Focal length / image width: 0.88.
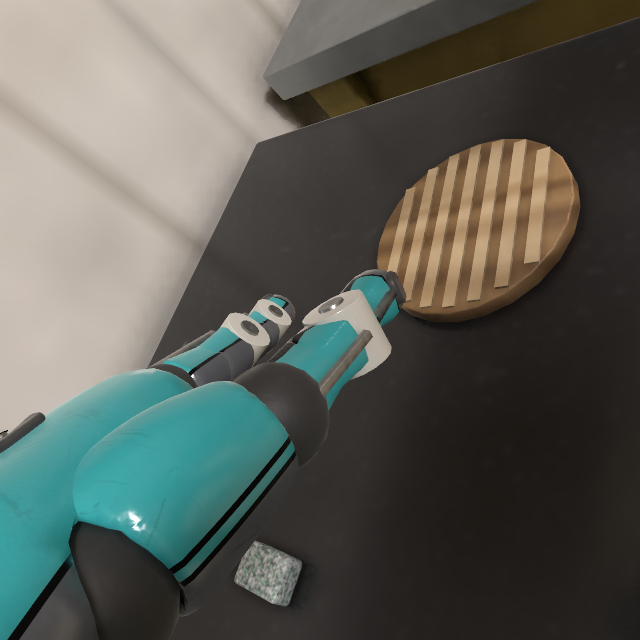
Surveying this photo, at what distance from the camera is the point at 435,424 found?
0.320m

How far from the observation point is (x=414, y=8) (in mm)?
511

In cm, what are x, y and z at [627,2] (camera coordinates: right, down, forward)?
(26.0, -26.9, 48.0)

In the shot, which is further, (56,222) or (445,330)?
(56,222)

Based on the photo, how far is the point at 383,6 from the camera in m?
0.550

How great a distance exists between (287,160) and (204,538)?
56.1 cm

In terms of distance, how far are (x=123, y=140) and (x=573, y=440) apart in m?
0.510

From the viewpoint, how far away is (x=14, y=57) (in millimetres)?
508

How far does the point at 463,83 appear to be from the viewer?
1.506ft

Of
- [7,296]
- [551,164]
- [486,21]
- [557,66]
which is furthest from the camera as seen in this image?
[486,21]

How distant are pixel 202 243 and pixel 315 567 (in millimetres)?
421

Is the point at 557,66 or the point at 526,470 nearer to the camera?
the point at 526,470

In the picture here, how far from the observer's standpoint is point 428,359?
1.133ft

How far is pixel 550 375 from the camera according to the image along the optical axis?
0.291m

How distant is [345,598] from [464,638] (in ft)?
0.229

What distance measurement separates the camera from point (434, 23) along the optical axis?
0.517 meters

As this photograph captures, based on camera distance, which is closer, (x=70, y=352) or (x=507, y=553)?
(x=507, y=553)

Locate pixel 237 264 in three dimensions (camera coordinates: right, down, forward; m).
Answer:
(-0.080, -0.054, 0.547)

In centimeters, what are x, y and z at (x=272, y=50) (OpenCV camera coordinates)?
(-6.0, -34.3, 72.1)

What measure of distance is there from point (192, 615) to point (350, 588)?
12.5cm

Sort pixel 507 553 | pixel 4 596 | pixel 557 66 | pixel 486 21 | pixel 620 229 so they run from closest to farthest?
1. pixel 4 596
2. pixel 507 553
3. pixel 620 229
4. pixel 557 66
5. pixel 486 21

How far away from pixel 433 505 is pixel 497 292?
123mm

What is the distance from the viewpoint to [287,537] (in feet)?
1.139
